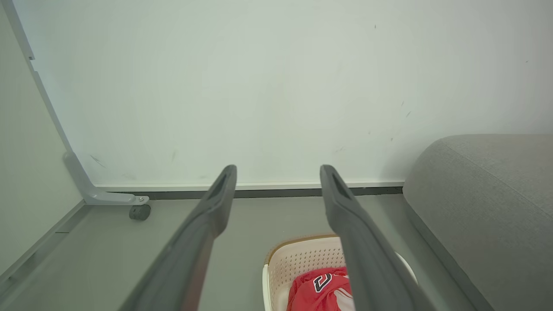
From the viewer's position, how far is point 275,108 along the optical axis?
0.696 m

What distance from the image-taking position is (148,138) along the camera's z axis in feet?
2.419

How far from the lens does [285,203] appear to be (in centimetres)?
77.9

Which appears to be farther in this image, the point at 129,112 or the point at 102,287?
the point at 129,112

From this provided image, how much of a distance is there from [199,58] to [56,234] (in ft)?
2.256

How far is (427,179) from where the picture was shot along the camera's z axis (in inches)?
24.29

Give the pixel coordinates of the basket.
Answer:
(298, 258)

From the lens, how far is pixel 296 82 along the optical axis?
25.83 inches

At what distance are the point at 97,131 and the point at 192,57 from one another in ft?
1.448

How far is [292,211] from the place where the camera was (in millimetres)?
746

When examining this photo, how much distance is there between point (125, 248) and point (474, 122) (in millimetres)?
1241

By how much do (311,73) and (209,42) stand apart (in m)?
0.310

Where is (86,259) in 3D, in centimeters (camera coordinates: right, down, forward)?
(-52.4, 25.5, 54.8)

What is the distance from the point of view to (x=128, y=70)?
61.6 centimetres

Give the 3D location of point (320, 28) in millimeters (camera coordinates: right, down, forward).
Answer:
(120, -387, 576)

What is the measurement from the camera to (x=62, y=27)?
21.58 inches

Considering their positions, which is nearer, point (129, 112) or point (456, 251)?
point (456, 251)
